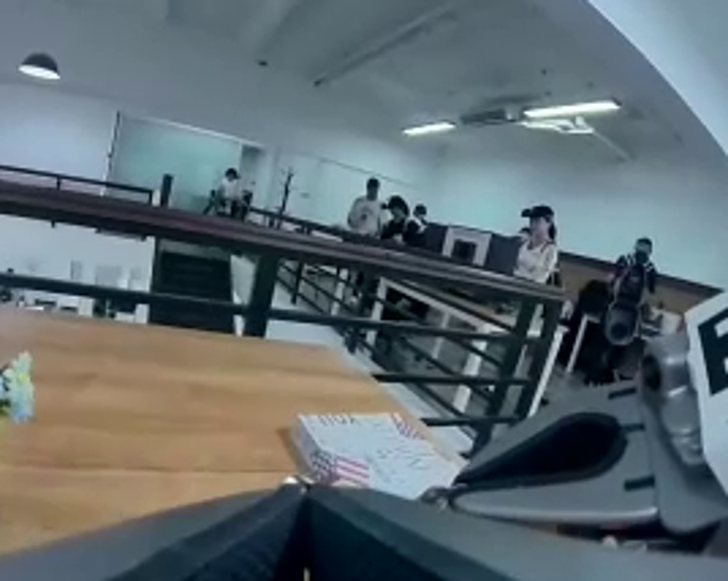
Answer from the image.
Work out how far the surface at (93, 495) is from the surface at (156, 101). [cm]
588.6 cm
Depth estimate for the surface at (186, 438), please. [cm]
44.8 cm
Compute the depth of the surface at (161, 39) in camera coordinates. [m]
4.546 m
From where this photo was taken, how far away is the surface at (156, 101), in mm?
4818 mm
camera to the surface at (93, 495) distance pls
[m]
0.306 m
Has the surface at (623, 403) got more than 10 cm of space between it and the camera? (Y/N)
Y
